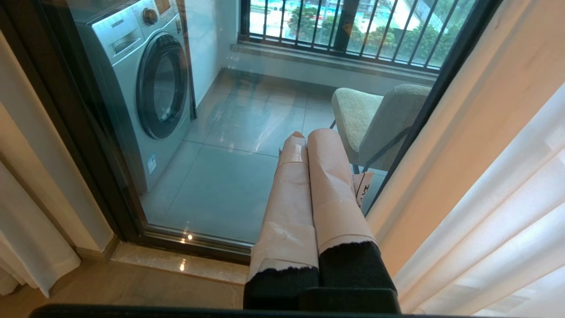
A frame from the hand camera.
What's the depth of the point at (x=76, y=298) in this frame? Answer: 41.3 inches
